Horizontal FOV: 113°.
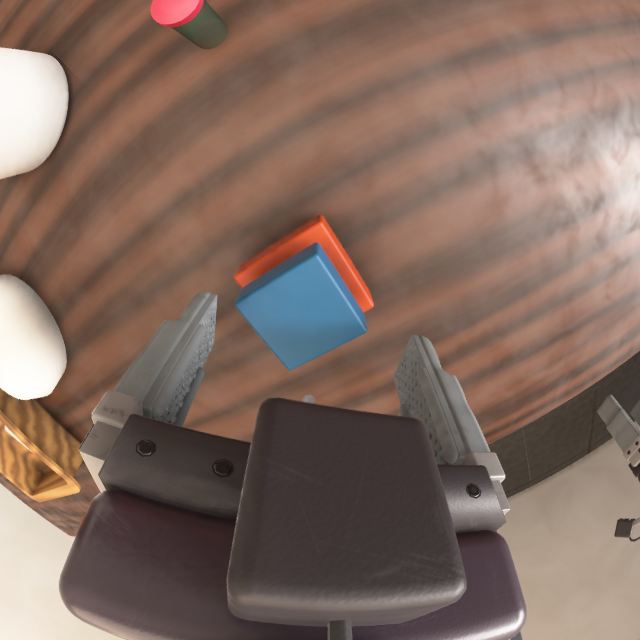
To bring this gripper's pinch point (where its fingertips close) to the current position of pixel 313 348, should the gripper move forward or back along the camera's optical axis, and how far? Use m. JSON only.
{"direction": "forward", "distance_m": 0.019}

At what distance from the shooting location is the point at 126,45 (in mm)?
130

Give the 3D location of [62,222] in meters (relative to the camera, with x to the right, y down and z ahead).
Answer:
(-0.200, -0.076, 0.189)

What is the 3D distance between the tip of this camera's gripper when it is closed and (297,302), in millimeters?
20

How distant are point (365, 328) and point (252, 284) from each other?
6.5cm

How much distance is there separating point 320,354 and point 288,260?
54mm

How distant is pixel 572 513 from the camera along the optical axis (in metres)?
1.43

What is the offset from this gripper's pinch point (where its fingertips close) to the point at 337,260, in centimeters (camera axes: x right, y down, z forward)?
(1.4, -4.4, 2.8)

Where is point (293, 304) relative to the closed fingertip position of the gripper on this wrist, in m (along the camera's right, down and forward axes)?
(-0.009, -0.017, 0.006)

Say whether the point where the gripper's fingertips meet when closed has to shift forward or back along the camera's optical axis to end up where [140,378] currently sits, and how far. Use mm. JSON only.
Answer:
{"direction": "back", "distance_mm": 69}

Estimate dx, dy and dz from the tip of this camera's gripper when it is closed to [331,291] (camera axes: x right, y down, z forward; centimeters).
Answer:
(1.0, -2.3, 0.2)

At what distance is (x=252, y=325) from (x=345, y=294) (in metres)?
0.05

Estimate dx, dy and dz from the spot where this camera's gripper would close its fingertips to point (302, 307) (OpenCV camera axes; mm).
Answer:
(-5, -15, 6)

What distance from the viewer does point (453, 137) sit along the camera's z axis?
0.17 metres

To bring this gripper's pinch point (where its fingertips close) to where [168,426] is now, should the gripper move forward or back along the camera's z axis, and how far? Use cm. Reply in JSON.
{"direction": "back", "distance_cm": 9.1}

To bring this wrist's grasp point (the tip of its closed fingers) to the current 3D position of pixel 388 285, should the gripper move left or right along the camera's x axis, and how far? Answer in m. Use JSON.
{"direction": "right", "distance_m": 0.051}

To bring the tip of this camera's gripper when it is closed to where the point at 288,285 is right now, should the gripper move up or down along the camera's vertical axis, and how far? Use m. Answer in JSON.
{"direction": "up", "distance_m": 0.026}

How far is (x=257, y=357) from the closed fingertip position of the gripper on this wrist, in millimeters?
103

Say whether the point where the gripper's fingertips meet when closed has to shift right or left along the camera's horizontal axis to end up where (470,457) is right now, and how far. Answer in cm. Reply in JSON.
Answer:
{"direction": "right", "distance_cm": 5.2}

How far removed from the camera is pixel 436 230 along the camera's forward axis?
0.20 meters
